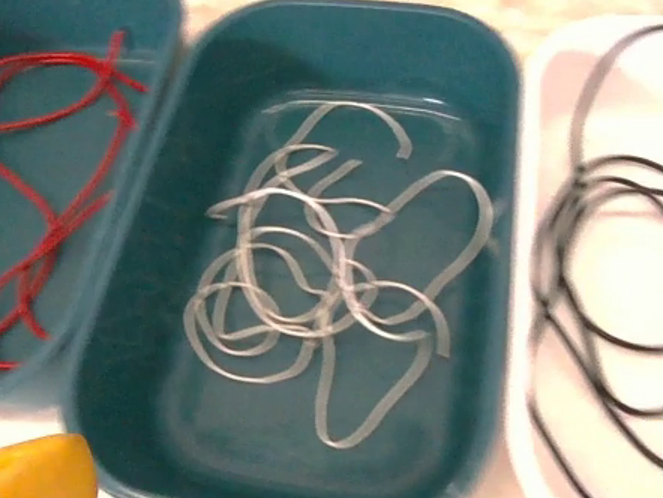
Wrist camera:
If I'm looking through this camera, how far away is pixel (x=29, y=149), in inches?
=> 14.4 in
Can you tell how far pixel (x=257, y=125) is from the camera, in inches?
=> 13.6 in
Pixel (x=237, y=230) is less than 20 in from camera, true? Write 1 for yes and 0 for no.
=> 1
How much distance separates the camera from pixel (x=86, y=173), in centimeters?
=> 35.1 cm
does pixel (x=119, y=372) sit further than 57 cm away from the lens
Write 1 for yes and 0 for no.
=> 0
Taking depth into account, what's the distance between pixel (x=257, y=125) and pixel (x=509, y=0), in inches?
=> 7.2 in
